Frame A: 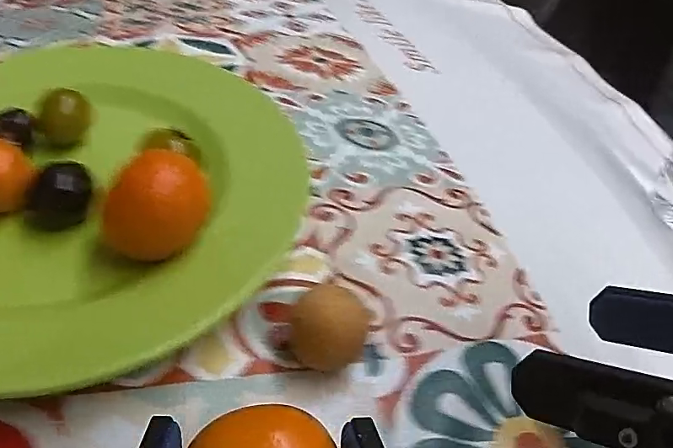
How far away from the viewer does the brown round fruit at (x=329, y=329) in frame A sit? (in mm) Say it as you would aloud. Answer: one hundred fifty-six millimetres
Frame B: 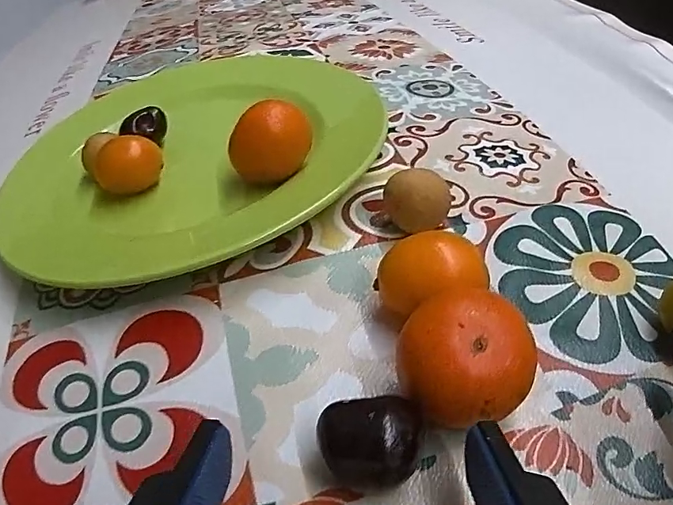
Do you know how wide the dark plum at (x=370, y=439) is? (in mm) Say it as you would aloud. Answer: twenty-seven millimetres
